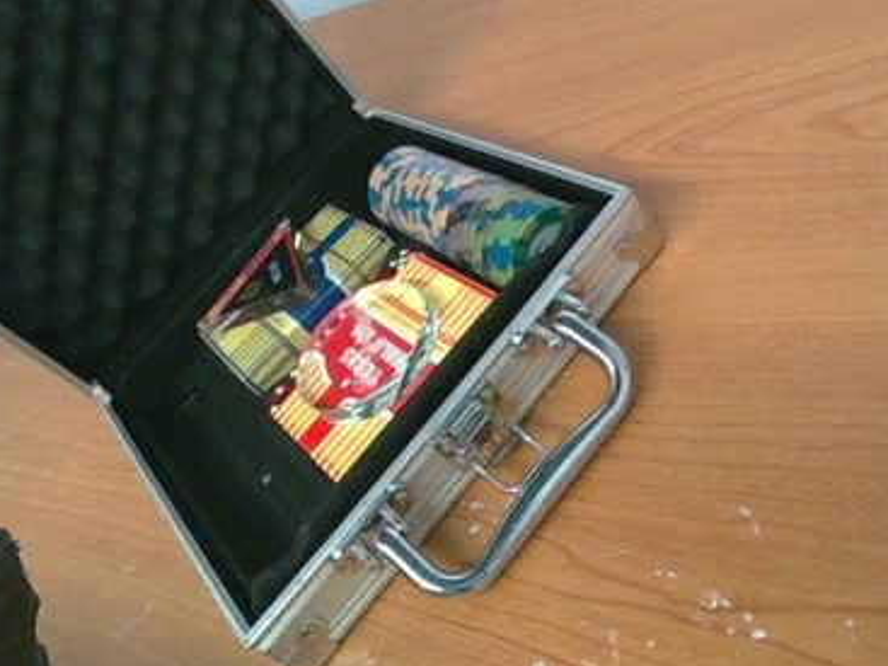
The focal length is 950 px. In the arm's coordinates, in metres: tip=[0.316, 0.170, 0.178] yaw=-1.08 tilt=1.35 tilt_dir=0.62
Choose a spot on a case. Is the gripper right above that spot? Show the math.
Case: pixel (39, 85)
Going straight down, the gripper lands: below the picture
Gap right in the picture ≈ -0.236 m
Gap up in the picture ≈ 0.305 m
Picture right, in the arm's axes = (cos(yaw), sin(yaw)) = (cos(-1.08), sin(-1.08)) = (0.471, -0.882)
Picture up, in the arm's axes = (-sin(yaw), cos(yaw)) = (0.882, 0.471)
Move = gap right × picture right + gap up × picture up = -0.236 × (0.471, -0.882) + 0.305 × (0.882, 0.471) = (0.158, 0.352) m
Target = tip + move = (0.316, 0.170) + (0.158, 0.352) = (0.474, 0.522) m
Length of the move = √(0.158² + 0.352²) = 0.386 m
Lined up (within 0.02 m)? 0.386 ≥ 0.02, so no
